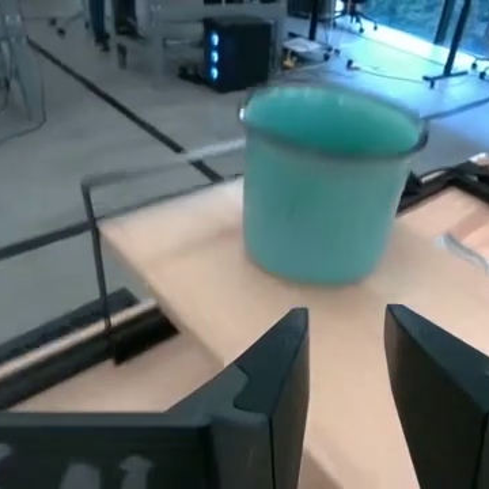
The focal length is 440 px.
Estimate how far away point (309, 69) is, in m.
4.00
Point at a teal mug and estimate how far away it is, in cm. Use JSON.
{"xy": [322, 238], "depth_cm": 25.6}
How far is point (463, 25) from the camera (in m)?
4.17
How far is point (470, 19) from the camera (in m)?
4.30
